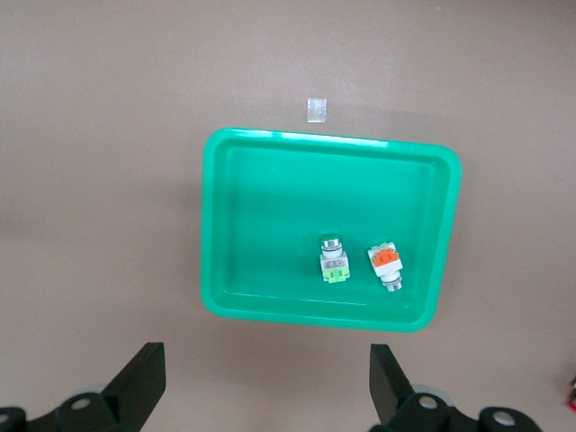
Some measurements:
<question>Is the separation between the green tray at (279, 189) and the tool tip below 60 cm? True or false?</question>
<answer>true</answer>
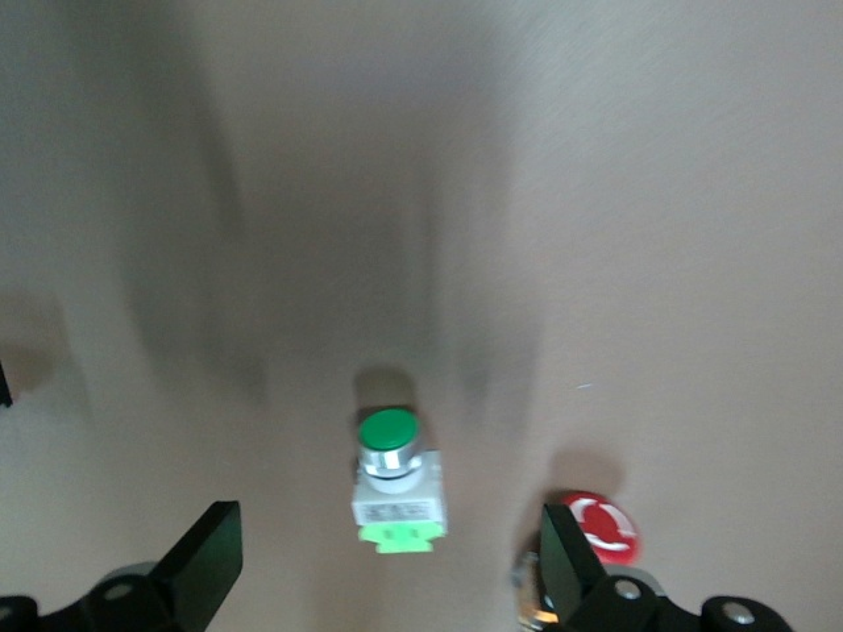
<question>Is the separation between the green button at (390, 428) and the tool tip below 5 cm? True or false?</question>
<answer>true</answer>
